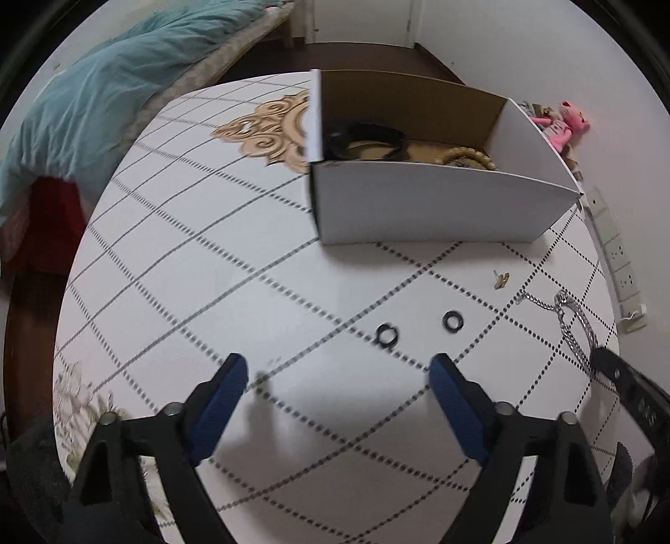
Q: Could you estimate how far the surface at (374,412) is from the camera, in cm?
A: 12.5
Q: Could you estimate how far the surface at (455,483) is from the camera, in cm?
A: 10.6
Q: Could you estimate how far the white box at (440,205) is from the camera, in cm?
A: 12.7
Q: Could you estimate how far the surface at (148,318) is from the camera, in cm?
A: 14.1
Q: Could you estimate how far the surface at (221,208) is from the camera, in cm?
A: 17.4
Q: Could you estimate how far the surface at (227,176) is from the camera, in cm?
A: 18.8
